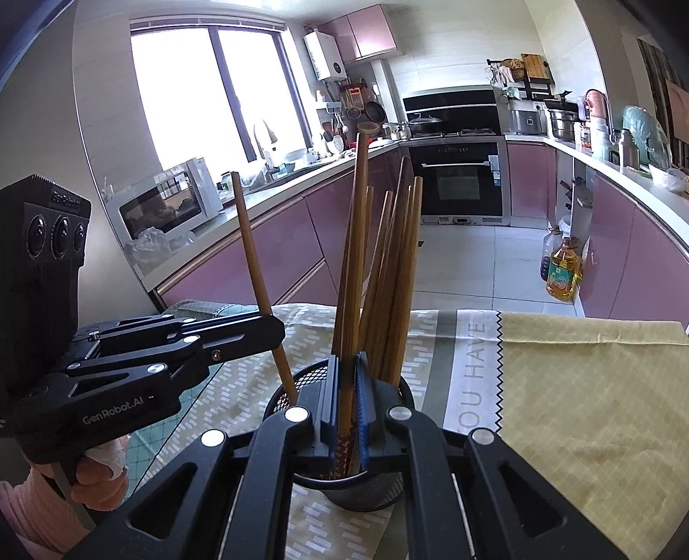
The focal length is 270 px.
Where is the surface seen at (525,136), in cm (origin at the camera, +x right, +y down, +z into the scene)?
(137.8, -112.7, 149.3)

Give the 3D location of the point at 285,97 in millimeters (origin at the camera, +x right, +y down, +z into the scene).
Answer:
(-499, -1577, 1879)

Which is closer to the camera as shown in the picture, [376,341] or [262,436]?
[262,436]

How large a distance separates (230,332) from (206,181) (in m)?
0.998

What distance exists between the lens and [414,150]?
2.008m

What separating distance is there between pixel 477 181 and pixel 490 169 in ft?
0.525

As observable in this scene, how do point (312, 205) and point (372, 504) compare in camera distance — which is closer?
point (372, 504)

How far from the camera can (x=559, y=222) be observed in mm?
1300

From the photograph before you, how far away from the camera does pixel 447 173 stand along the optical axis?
1998 mm

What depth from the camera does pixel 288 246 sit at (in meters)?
1.053

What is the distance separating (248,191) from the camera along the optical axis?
1392mm

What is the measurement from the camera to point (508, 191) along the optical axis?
180.1cm

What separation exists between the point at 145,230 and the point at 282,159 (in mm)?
1300

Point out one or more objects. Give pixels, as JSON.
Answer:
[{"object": "mesh cup", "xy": [364, 488]}]

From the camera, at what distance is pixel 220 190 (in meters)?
1.382

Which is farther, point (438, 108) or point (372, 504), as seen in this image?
point (438, 108)

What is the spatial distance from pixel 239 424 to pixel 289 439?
237mm

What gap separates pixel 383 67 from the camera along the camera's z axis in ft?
6.684
